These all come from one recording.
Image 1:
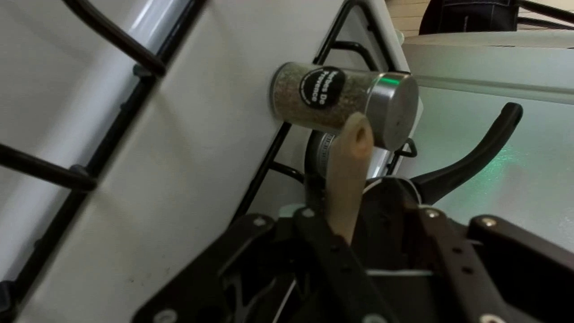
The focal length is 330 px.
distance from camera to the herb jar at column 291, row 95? 21.5 centimetres
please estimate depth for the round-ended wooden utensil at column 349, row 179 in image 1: 15.1 centimetres
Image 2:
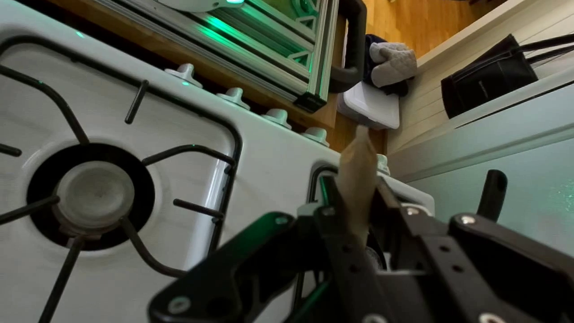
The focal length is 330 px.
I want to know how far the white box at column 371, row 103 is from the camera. 174.3 centimetres
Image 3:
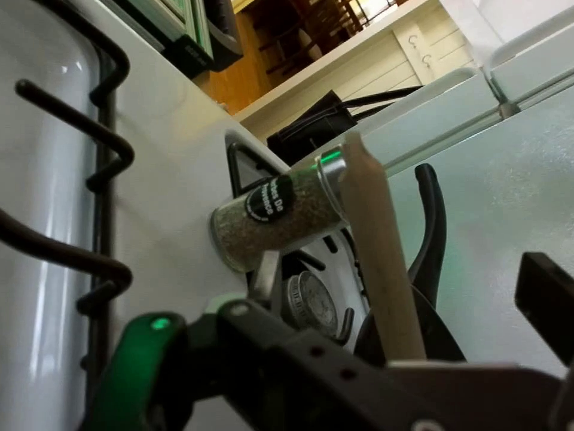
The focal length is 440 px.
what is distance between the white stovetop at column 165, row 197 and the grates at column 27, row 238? 11.0 centimetres
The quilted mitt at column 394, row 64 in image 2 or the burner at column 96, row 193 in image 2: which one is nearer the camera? The burner
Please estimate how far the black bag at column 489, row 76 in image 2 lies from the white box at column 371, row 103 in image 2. 55.5 centimetres
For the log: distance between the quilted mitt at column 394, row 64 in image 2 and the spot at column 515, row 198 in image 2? 131.1 centimetres
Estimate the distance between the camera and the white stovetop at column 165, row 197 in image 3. 23.6 centimetres
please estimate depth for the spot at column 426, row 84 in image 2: 176.8 centimetres
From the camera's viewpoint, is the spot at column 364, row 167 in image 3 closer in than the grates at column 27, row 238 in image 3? No
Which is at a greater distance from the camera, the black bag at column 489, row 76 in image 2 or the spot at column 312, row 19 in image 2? The black bag at column 489, row 76 in image 2
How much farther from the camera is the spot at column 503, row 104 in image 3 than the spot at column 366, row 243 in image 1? 26.8 centimetres
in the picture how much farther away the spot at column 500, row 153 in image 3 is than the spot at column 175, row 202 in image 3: 31.5 centimetres
